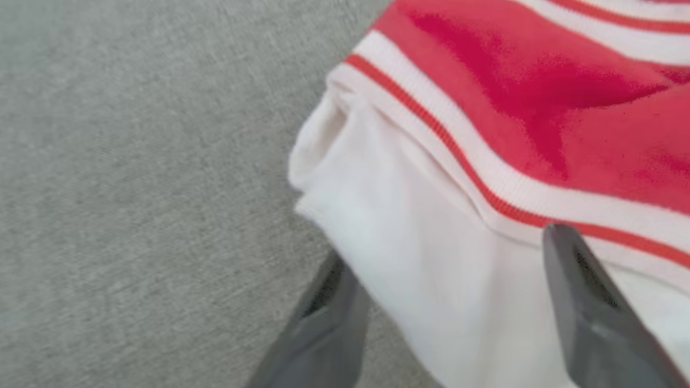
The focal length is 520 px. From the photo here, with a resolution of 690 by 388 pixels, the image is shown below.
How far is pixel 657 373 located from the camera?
62mm

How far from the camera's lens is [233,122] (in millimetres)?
173

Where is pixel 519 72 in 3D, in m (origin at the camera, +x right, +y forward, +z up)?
(0.043, 0.125, 0.031)

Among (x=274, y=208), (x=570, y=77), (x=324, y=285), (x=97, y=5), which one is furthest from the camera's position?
(x=97, y=5)

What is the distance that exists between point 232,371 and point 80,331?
0.048m

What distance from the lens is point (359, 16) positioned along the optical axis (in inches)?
6.83

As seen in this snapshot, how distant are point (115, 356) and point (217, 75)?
0.289ft

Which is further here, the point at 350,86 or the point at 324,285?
the point at 350,86

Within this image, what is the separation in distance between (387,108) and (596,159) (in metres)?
0.053

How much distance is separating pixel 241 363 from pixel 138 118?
0.088m

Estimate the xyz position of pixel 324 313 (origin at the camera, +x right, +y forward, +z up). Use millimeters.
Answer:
(-3, 84, -19)

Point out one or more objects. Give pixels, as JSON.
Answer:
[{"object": "sleeve", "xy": [443, 305]}]

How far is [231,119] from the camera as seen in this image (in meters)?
0.173

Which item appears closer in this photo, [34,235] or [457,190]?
[457,190]

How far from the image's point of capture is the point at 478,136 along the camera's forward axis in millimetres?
125

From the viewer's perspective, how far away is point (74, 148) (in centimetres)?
18.9

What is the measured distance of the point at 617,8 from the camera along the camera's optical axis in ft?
0.430

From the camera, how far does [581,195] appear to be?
0.114 m
